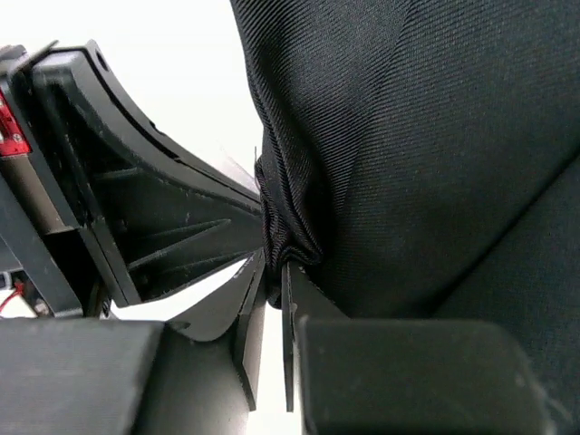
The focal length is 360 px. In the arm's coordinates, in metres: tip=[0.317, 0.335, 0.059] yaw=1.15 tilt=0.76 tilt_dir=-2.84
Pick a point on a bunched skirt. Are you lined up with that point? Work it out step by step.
Bunched skirt: at (435, 135)
Spot straight below the gripper: (275, 262)
Gap right in the picture ~ 0.055 m
Gap up in the picture ~ 0.054 m
Picture right, in the arm's axes = (cos(yaw), sin(yaw)) = (cos(1.15), sin(1.15)) = (0.408, 0.913)
Picture up, in the arm's axes = (-sin(yaw), cos(yaw)) = (-0.913, 0.408)
Move = gap right * picture right + gap up * picture up = 0.055 * (0.408, 0.913) + 0.054 * (-0.913, 0.408) = (-0.027, 0.072) m
New position = tip + move = (0.317, 0.335) + (-0.027, 0.072) = (0.290, 0.407) m
Length of the move = sqrt((-0.027)**2 + 0.072**2) = 0.077 m
Lined up (within 0.02 m)? 0.077 >= 0.02, so no
